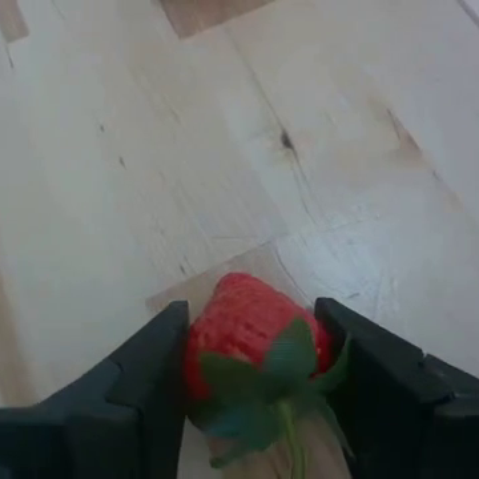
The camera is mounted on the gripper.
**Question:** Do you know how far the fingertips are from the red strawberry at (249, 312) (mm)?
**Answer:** 21 mm

